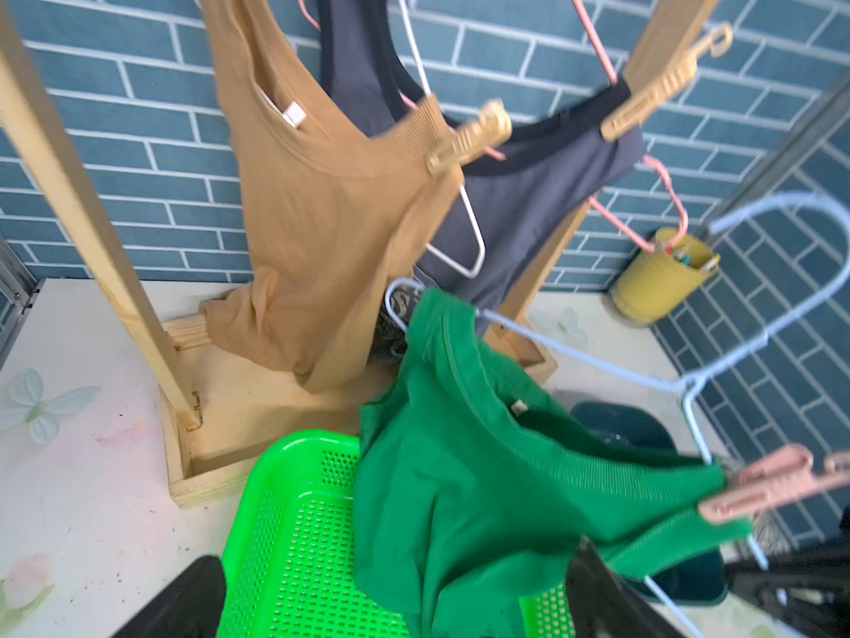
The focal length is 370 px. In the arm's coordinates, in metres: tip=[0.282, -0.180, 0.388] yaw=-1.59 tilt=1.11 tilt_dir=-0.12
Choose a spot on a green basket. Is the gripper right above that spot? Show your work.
Green basket: pixel (297, 607)
Spot straight below the gripper: (318, 618)
Offset right in the picture ≈ -0.024 m
Offset up in the picture ≈ 0.009 m
Picture right, in the arm's axes = (cos(yaw), sin(yaw)) = (cos(-1.59), sin(-1.59)) = (-0.019, -1.000)
Picture up, in the arm's axes = (-sin(yaw), cos(yaw)) = (1.000, -0.019)
Move = offset right × picture right + offset up × picture up = -0.024 × (-0.019, -1.000) + 0.009 × (1.000, -0.019) = (0.009, 0.024) m
Target = tip + move = (0.282, -0.180) + (0.009, 0.024) = (0.291, -0.156) m
Length of the move = √(0.009² + 0.024²) = 0.026 m
Lined up (within 0.02 m)? 0.026 ≥ 0.02, so no
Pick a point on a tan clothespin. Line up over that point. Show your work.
Tan clothespin: pixel (482, 132)
Spot straight below the gripper: (318, 618)
Offset right in the picture ≈ 0.055 m
Offset up in the picture ≈ 0.219 m
Picture right, in the arm's axes = (cos(yaw), sin(yaw)) = (cos(-1.59), sin(-1.59)) = (-0.019, -1.000)
Picture up, in the arm's axes = (-sin(yaw), cos(yaw)) = (1.000, -0.019)
Move = offset right × picture right + offset up × picture up = 0.055 × (-0.019, -1.000) + 0.219 × (1.000, -0.019) = (0.218, -0.059) m
Target = tip + move = (0.282, -0.180) + (0.218, -0.059) = (0.500, -0.239) m
Length of the move = √(0.218² + (-0.059)²) = 0.226 m
Lined up before moving (within 0.02 m)? 0.226 ≥ 0.02, so no
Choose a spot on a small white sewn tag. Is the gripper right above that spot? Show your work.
Small white sewn tag: pixel (293, 114)
Spot straight below the gripper: (318, 618)
Offset right in the picture ≈ -0.069 m
Offset up in the picture ≈ 0.284 m
Picture right, in the arm's axes = (cos(yaw), sin(yaw)) = (cos(-1.59), sin(-1.59)) = (-0.019, -1.000)
Picture up, in the arm's axes = (-sin(yaw), cos(yaw)) = (1.000, -0.019)
Move = offset right × picture right + offset up × picture up = -0.069 × (-0.019, -1.000) + 0.284 × (1.000, -0.019) = (0.285, 0.064) m
Target = tip + move = (0.282, -0.180) + (0.285, 0.064) = (0.567, -0.116) m
Length of the move = √(0.285² + 0.064²) = 0.292 m
Lined up (within 0.02 m)? 0.292 ≥ 0.02, so no
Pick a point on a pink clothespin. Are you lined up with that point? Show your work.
Pink clothespin: pixel (780, 480)
Spot straight below the gripper: (318, 618)
Offset right in the picture ≈ 0.223 m
Offset up in the picture ≈ 0.047 m
Picture right, in the arm's axes = (cos(yaw), sin(yaw)) = (cos(-1.59), sin(-1.59)) = (-0.019, -1.000)
Picture up, in the arm's axes = (-sin(yaw), cos(yaw)) = (1.000, -0.019)
Move = offset right × picture right + offset up × picture up = 0.223 × (-0.019, -1.000) + 0.047 × (1.000, -0.019) = (0.043, -0.224) m
Target = tip + move = (0.282, -0.180) + (0.043, -0.224) = (0.325, -0.404) m
Length of the move = √(0.043² + (-0.224)²) = 0.228 m
Lined up (within 0.02 m)? 0.228 ≥ 0.02, so no
